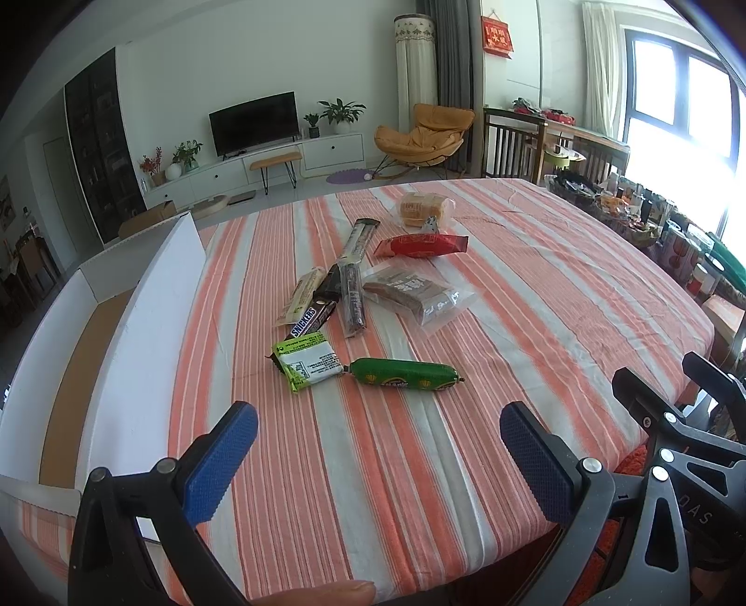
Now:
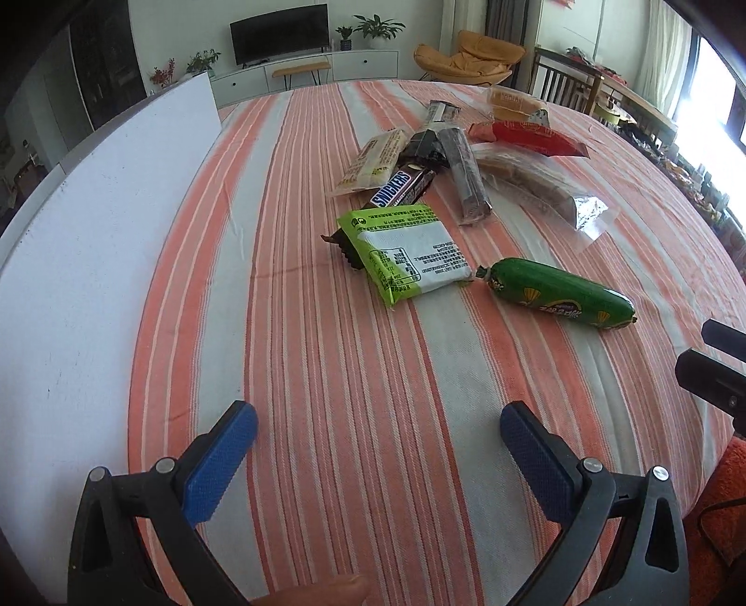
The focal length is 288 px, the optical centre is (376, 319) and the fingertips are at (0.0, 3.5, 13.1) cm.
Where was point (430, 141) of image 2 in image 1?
[336, 276]
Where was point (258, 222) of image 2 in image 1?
[234, 344]
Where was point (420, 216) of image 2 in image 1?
[314, 340]
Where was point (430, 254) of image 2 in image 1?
[316, 362]
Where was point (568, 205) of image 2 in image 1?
[420, 309]
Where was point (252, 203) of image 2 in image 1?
[230, 330]
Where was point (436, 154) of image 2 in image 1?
[338, 287]
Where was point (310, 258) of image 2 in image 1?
[262, 367]
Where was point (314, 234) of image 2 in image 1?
[264, 351]
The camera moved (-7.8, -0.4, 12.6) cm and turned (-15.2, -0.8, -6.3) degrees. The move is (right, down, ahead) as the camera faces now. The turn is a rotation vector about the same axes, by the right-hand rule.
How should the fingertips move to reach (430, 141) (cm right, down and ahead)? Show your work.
Match in image 1: (336, 276)
Lens distortion: too large to triangulate
Estimated depth: about 20.1 cm
Right of the camera: about 4.4 cm
Down from the camera: about -14.7 cm
From the fingertips = (right, down, depth) - fingertips = (4.4, -14.7, 20.1) - (0.0, 3.5, 13.1) = (4.4, -18.2, 7.0) cm
Between the fingers? no
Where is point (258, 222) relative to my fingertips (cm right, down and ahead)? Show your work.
Match in image 1: (234, 344)
Lens distortion: too large to triangulate
Estimated depth: about 17.5 cm
Right of the camera: about -8.1 cm
Down from the camera: about -6.6 cm
From the fingertips = (right, down, depth) - fingertips = (-8.1, -6.6, 17.5) - (0.0, 3.5, 13.1) = (-8.1, -10.1, 4.4) cm
Between the fingers? no
